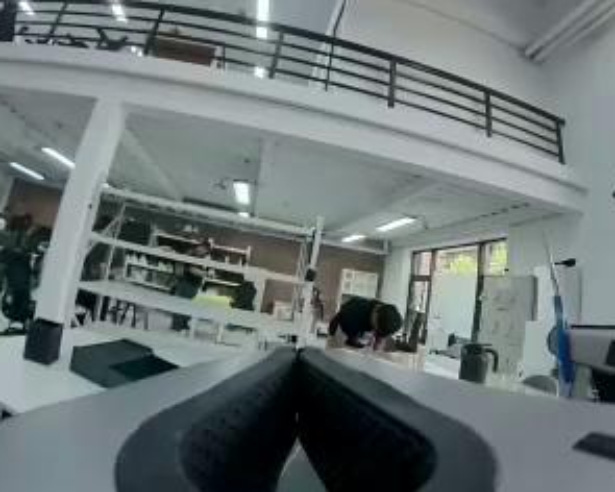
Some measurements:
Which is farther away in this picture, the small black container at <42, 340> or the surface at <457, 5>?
the surface at <457, 5>
